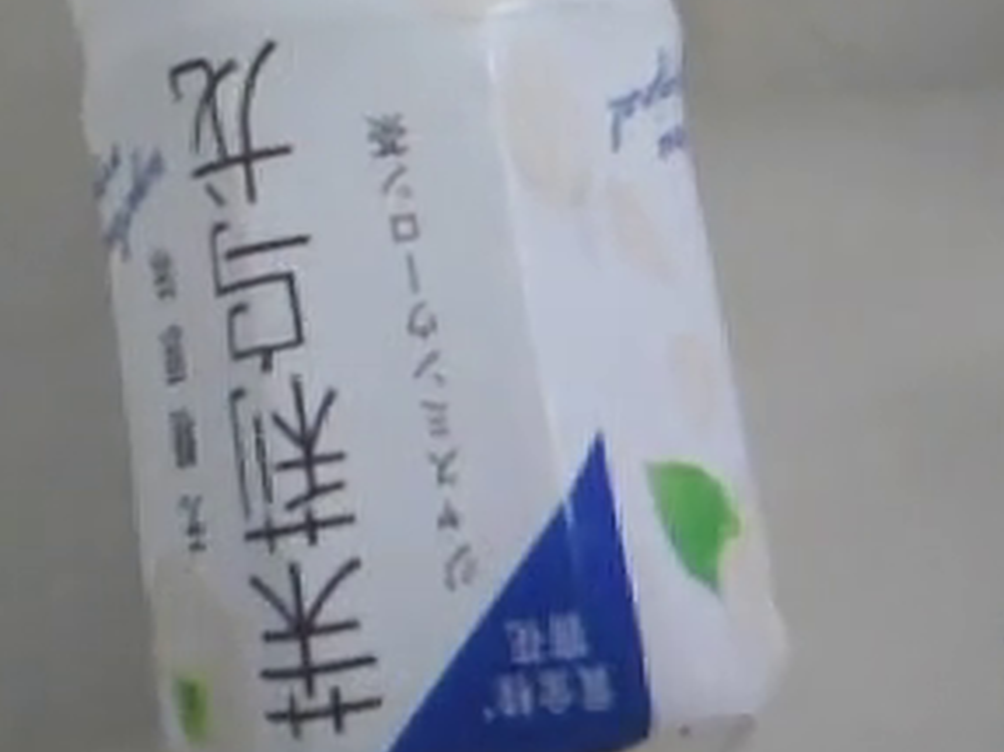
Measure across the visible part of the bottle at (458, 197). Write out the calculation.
Real size ≈ 5.8 cm
Endpoints: (104, 243), (691, 167)
Size in the image = √((691 − 104)² + (243 − 167)²) = 592 px
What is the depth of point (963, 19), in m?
0.220
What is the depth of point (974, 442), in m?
0.208
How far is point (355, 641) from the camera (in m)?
0.148
